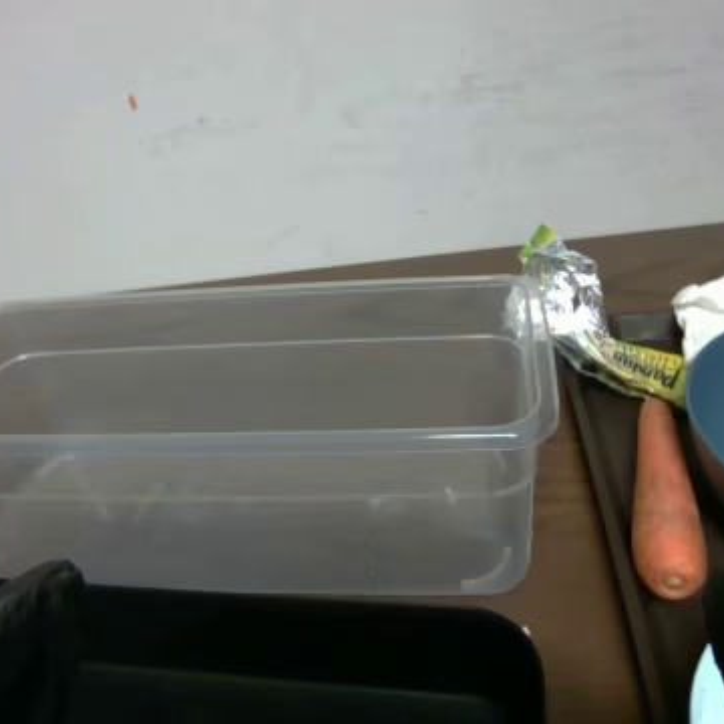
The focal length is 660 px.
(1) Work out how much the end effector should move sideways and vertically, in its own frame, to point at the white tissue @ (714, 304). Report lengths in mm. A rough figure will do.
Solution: 204 right; 80 down
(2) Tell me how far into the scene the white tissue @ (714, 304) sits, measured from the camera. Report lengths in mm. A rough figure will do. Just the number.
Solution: 424
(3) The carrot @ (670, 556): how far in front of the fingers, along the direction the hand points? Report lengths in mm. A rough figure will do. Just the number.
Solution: 127
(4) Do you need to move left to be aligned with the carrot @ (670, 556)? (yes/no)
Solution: no
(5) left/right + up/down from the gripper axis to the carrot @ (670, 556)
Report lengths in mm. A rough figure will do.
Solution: 107 right; 110 down
